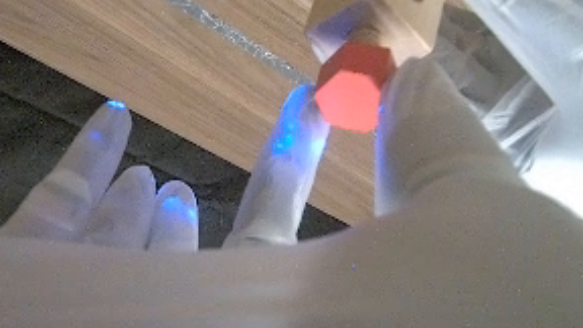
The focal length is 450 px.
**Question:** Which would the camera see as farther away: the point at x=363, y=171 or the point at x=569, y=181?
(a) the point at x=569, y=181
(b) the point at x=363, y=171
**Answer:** (b) the point at x=363, y=171

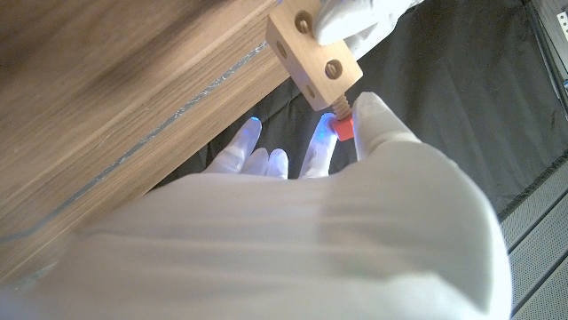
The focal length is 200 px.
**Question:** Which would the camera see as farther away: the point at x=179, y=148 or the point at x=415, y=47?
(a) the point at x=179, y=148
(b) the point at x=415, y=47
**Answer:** (b) the point at x=415, y=47

